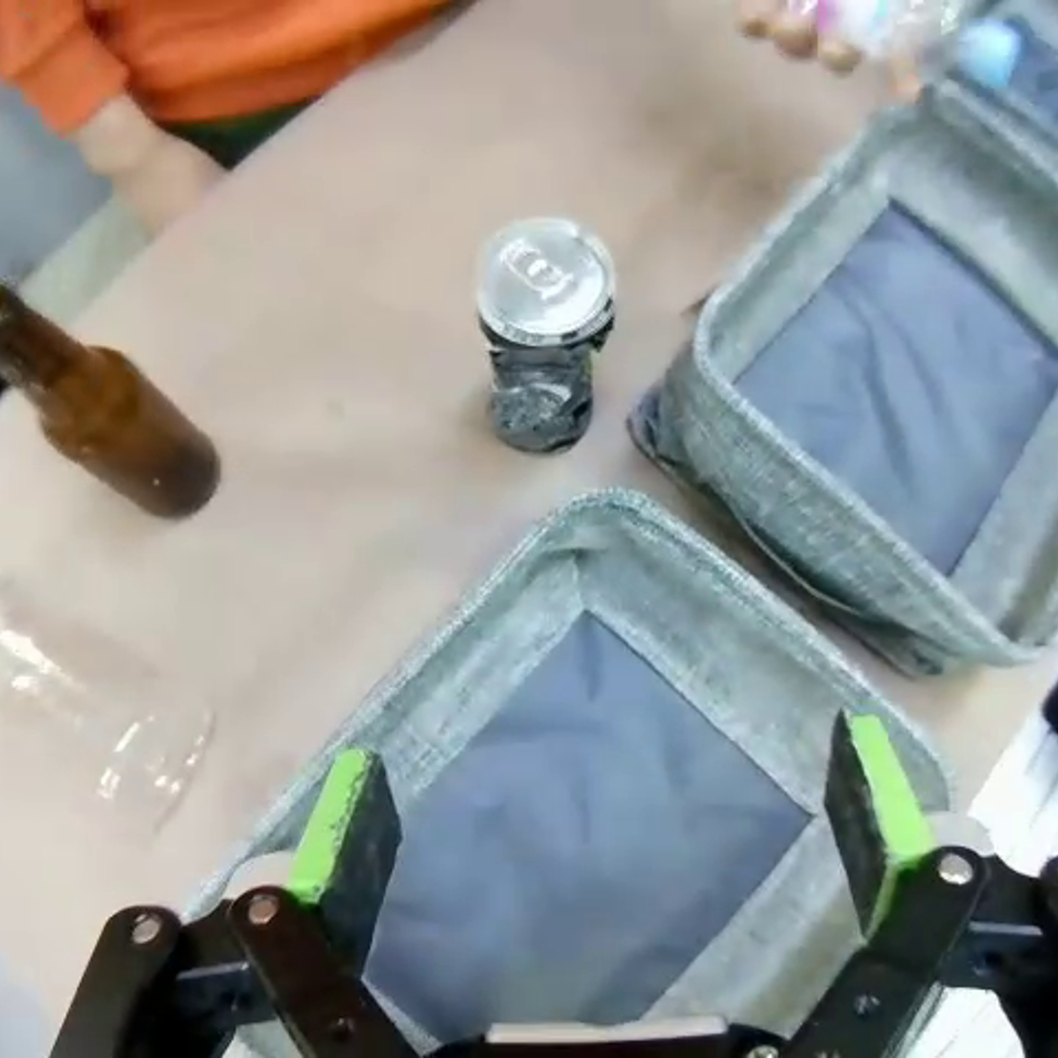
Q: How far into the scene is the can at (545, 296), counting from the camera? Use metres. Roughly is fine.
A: 0.30 m.
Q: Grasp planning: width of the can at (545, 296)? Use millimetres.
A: 49 mm.
